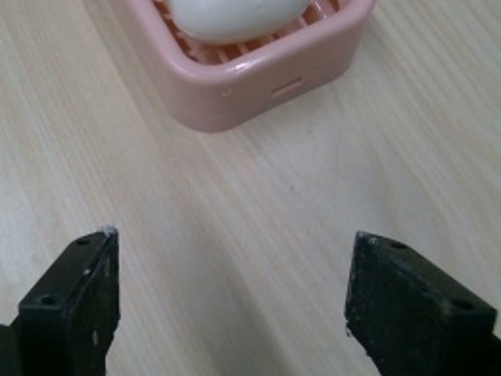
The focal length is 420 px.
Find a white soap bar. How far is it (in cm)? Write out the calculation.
Pixel: (219, 22)
Endpoints: (175, 21), (288, 21)
Span in the image = 288 - 175 = 113 px
Physical span ~ 3.9 cm
Depth = focal length * physical span / span in the image = 420 * 3.9 / 113 = 14.5 cm
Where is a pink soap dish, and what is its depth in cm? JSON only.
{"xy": [219, 83], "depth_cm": 14.2}
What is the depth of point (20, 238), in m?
0.167
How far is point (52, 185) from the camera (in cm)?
17.1
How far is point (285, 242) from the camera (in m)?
0.161
